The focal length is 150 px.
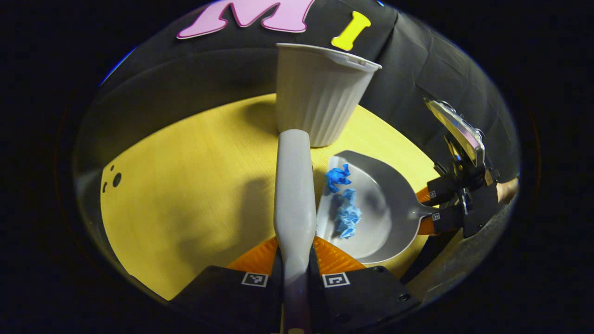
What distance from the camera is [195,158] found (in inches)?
11.02

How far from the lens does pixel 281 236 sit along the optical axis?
3.81 inches

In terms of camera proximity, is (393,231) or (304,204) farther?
(393,231)

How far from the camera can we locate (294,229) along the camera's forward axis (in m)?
0.098

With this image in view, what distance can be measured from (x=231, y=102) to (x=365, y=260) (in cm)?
59.7

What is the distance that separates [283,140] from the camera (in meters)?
0.143

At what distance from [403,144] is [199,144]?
2.068ft

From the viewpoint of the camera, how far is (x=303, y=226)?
10.0cm

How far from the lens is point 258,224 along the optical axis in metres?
0.225

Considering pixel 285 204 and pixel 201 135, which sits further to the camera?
pixel 201 135

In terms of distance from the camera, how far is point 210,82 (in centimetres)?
29.5

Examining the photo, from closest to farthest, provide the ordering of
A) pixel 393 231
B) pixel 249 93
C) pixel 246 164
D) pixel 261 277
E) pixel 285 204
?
pixel 261 277
pixel 285 204
pixel 393 231
pixel 246 164
pixel 249 93

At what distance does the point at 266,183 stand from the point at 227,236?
13.3cm

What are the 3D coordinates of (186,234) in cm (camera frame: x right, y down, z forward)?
(-19.2, 12.8, 18.2)

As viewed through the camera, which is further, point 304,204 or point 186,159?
point 186,159

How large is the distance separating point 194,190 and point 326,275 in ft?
0.907

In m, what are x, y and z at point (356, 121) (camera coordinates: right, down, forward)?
(0.209, -0.193, 0.466)

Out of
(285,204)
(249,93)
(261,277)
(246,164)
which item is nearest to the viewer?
(261,277)

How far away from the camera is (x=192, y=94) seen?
0.290 m

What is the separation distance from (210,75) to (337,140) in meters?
0.411

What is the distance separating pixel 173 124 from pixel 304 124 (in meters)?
0.416

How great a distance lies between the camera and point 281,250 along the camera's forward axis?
0.094 m

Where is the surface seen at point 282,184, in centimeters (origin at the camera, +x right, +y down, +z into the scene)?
(-1.1, 1.3, 11.8)
